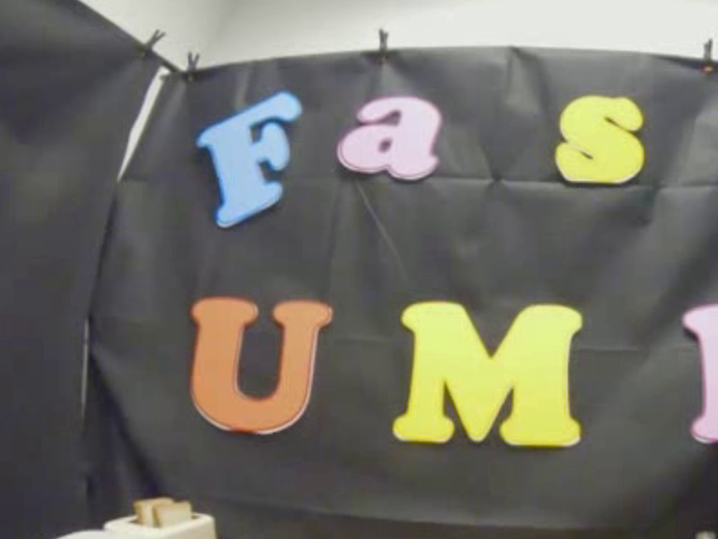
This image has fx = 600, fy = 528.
farther from camera (the spot at pixel (170, 234) vs the spot at pixel (444, 337)): the spot at pixel (170, 234)
farther from camera (the spot at pixel (623, 434) vs the spot at pixel (234, 427)): the spot at pixel (234, 427)
the spot at pixel (444, 337) → the spot at pixel (623, 434) length: 15.8 inches
the spot at pixel (234, 427) to the spot at pixel (257, 319) dist: 10.1 inches
the spot at pixel (257, 319) depth value: 48.0 inches
estimated depth of the spot at pixel (382, 393): 43.1 inches
measured depth of the spot at pixel (534, 254): 43.8 inches
